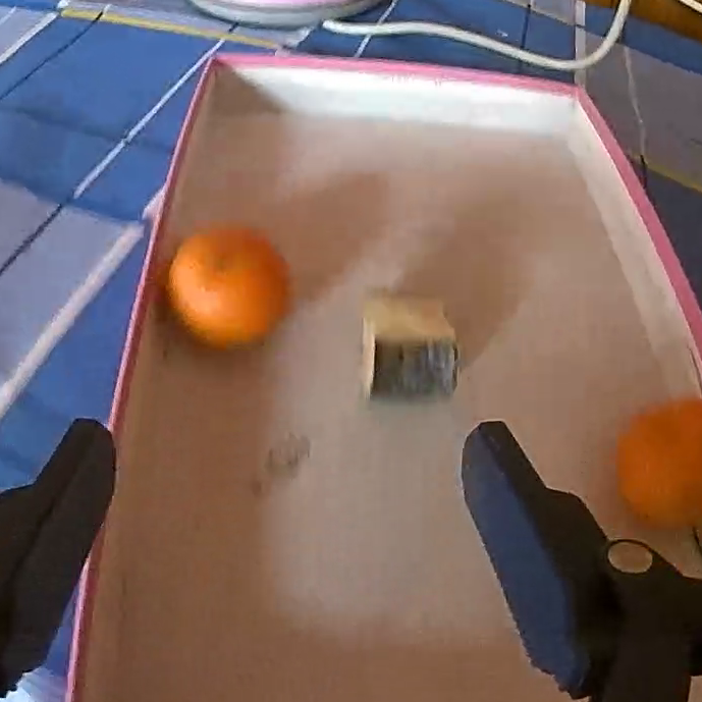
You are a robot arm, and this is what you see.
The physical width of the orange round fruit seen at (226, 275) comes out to 0.038 meters.
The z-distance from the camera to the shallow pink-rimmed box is 0.134 meters.
